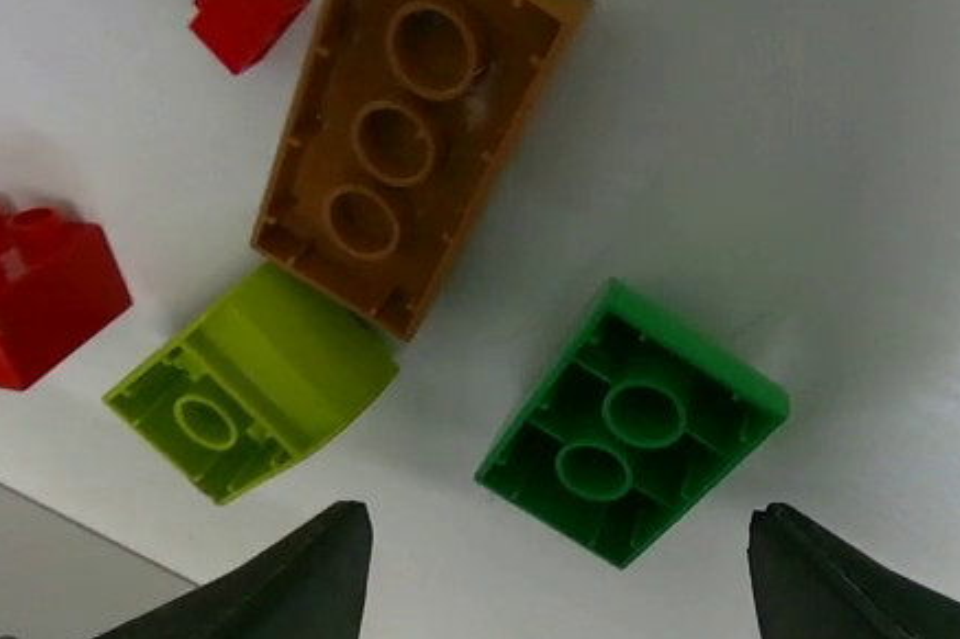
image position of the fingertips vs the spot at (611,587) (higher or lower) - higher
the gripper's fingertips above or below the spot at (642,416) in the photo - below
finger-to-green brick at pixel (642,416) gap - 2.6cm
